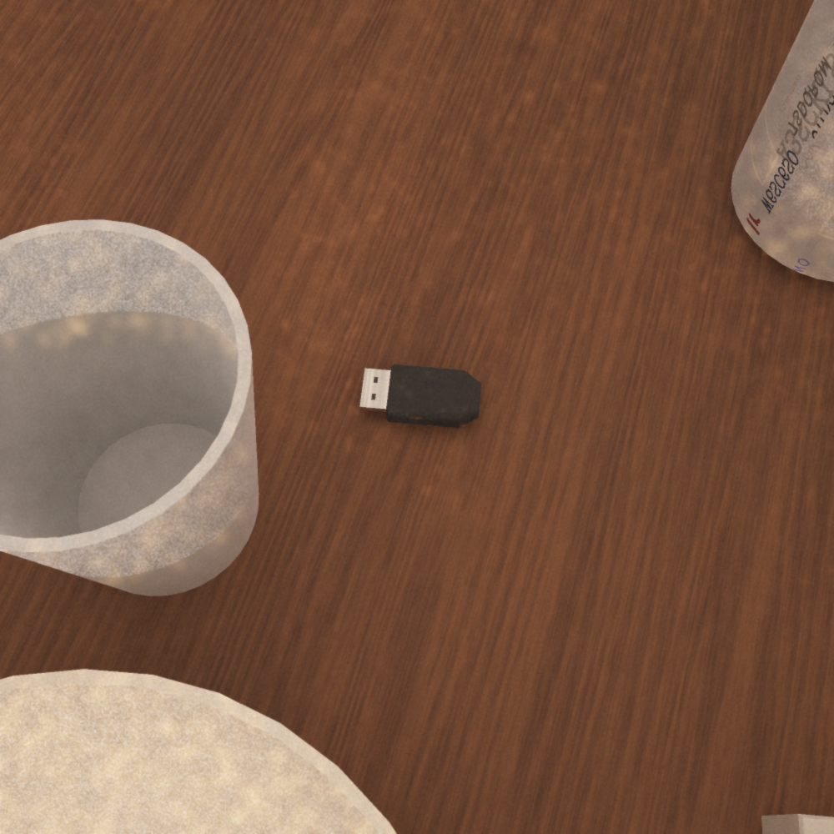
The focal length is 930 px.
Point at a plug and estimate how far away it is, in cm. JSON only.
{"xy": [422, 395], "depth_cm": 30.0}
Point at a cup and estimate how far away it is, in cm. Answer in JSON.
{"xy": [123, 408], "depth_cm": 28.9}
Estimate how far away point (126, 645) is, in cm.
27.6
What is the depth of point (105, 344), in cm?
26.3
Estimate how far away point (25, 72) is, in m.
0.367
